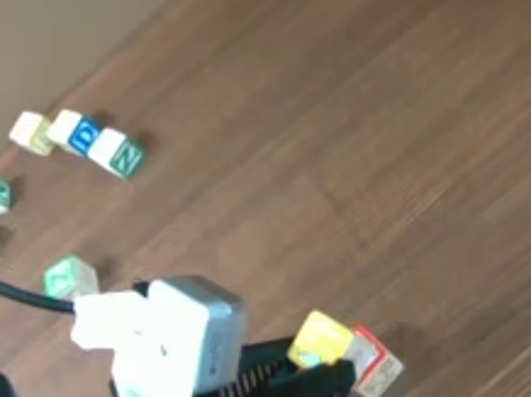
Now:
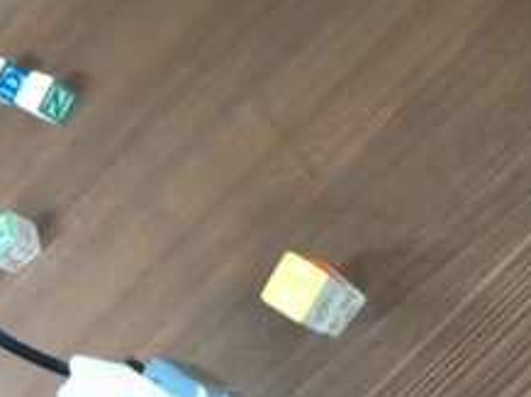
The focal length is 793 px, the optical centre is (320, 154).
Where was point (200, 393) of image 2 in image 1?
moved
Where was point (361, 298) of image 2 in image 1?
[399, 366]
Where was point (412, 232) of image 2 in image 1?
[452, 307]
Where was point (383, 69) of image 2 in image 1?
[434, 152]
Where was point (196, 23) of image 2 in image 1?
[261, 94]
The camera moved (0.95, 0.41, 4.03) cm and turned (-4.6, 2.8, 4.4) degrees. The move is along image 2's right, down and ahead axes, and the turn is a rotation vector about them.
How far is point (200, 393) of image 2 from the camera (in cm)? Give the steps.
In image 1: it moved, so can't triangulate
Estimated depth ≈ 32.0 cm
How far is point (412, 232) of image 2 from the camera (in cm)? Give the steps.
In image 1: (452, 307)
Lens distortion: small
With the camera's turn undone = (452, 307) rotated by (4.6, -2.8, -4.4) degrees = (420, 232)
Disparity in x = 420 - 412 = 8 px, too small to triangulate
Estimated depth ≈ 47.5 cm
